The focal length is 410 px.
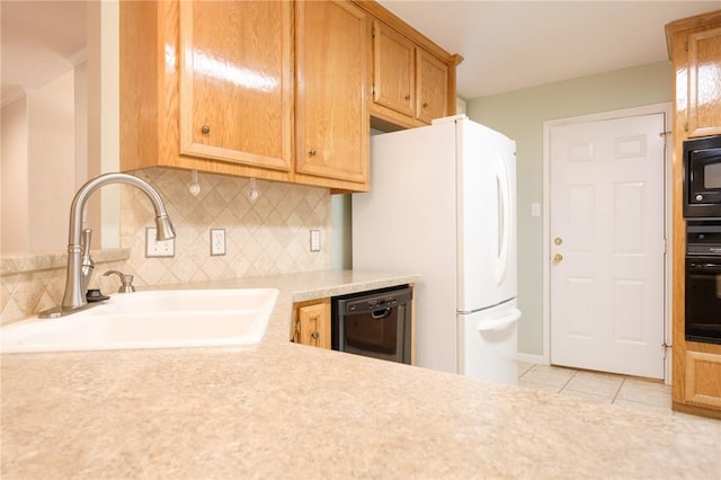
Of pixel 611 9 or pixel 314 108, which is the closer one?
pixel 314 108

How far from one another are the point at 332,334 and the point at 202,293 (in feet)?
1.80

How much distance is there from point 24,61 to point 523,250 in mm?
4451

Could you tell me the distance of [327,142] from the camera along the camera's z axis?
2.06 m

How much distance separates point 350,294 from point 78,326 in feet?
3.38

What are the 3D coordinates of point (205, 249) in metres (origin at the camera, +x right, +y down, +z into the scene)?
(-0.71, 0.04, 1.91)

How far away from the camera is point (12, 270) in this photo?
98 cm

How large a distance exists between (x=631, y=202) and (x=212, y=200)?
10.2 ft

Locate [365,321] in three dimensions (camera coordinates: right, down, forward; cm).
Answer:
(2, 37, 187)

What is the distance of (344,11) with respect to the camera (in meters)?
2.16

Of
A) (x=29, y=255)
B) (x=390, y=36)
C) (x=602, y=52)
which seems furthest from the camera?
(x=602, y=52)

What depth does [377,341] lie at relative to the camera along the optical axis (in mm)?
1917

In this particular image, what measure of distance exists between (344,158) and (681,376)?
2.47 metres

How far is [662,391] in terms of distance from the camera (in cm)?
297

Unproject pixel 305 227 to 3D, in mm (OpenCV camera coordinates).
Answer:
(-319, -76, 2416)

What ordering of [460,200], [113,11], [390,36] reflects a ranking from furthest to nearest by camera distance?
[390,36], [460,200], [113,11]

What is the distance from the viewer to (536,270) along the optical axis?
3.65 metres

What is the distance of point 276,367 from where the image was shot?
2.16 feet

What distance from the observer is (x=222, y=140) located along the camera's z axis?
158cm

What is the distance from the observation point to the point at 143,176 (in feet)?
5.61

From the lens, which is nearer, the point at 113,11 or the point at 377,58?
the point at 113,11

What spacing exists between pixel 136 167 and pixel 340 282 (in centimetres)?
93

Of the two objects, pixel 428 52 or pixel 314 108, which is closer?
pixel 314 108
